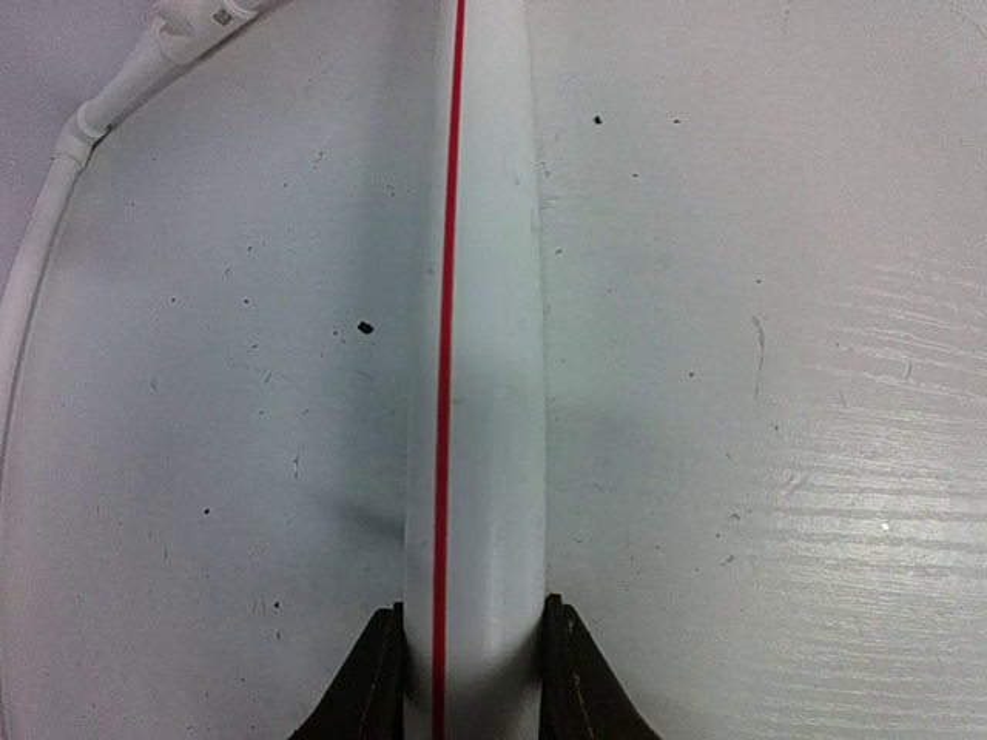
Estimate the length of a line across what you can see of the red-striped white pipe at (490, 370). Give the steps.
True size ≈ 2.4 cm
Edges: (418, 370), (543, 370)
Size in pixels = 543 − 418 = 125 px
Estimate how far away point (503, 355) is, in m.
0.097
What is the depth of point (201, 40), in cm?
24.7
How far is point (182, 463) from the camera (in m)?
0.158
